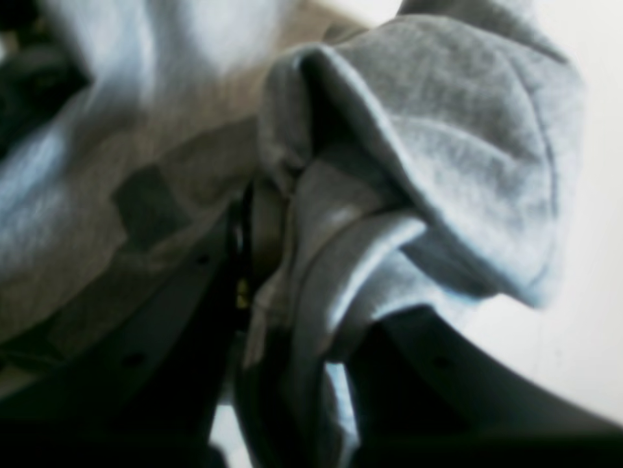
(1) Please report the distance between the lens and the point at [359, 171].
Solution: 87 mm.
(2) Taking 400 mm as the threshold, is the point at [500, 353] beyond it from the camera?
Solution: No.
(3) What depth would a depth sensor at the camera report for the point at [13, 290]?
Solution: 112 mm.
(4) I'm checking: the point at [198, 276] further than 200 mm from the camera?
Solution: No.
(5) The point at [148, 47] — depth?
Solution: 132 mm.
